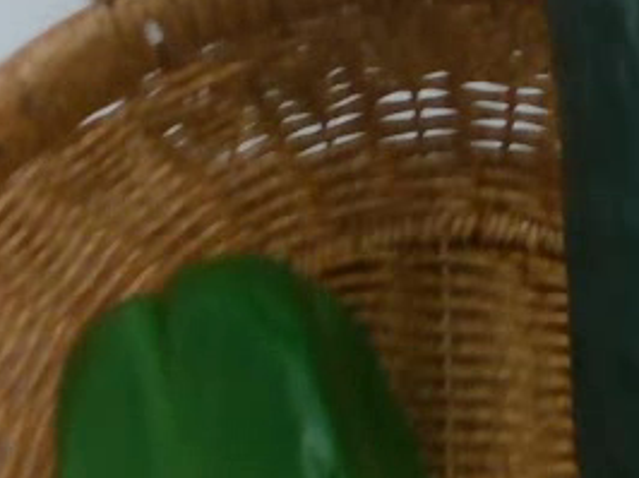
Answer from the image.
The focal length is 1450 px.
**Which object, the green pepper at (243, 469) or the spot at pixel (625, 162), has more distance to the camera?**
green pepper at (243, 469)

**What's the straight distance from the spot at pixel (625, 162) over to the green pepper at (243, 469)? Measure in cm. Number only.**
15.5

**camera to the spot at pixel (582, 152) distance pls
Measure in cm. Number only.**
14.7

**Check which of the spot at pixel (198, 157) and the spot at pixel (637, 176) is farther from the camera.**
spot at pixel (198, 157)

**Tell me the distance between the camera and the spot at pixel (111, 347). Measure in cm. Number only.**
30.3

**What's the length of the vector from the spot at pixel (637, 176) to the spot at pixel (198, 157)? Measure in cm. Number only.**
21.3

**What's the depth to the spot at pixel (611, 342)? Measure in cm. Number only.**
14.6

